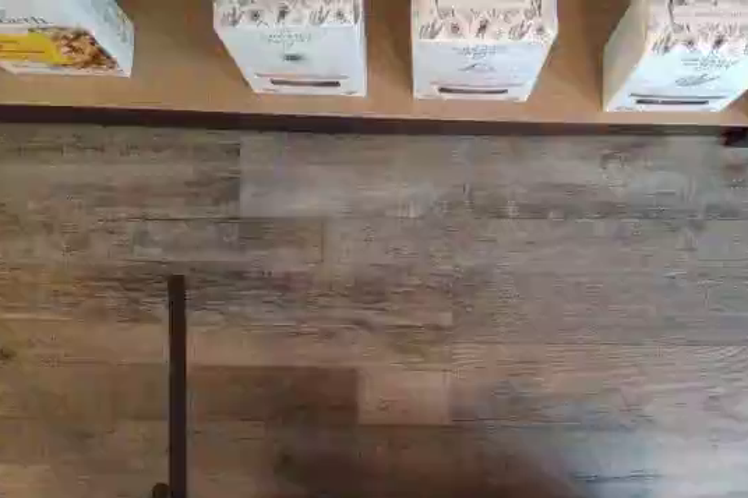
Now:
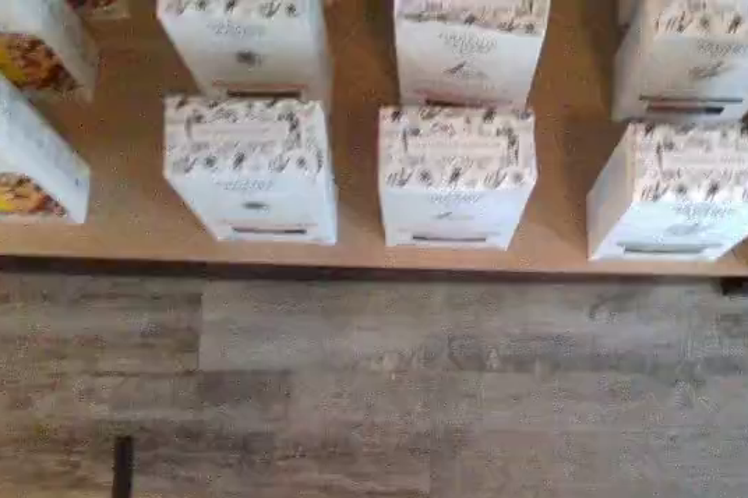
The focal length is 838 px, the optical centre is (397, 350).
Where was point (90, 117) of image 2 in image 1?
out of view
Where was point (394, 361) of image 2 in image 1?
[419, 209]
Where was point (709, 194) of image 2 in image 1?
[715, 46]
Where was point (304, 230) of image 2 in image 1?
[338, 83]
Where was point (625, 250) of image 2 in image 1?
[637, 102]
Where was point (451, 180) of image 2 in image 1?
[478, 32]
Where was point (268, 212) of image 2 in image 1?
[306, 65]
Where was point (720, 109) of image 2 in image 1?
out of view
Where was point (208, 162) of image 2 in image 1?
[254, 15]
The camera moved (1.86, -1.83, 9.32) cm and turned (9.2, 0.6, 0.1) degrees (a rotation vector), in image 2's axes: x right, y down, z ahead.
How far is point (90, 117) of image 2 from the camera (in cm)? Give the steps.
In image 1: out of view, so can't triangulate
Depth ≈ 86.3 cm
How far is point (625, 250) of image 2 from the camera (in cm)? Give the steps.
In image 1: (637, 102)
Lens distortion: small
Corrected for the turn = (637, 102) rotated by (-9.2, -0.6, -0.1) degrees = (619, 243)
Disparity in y = 243 − 250 = -7 px, too small to triangulate
Depth ≈ 78.1 cm
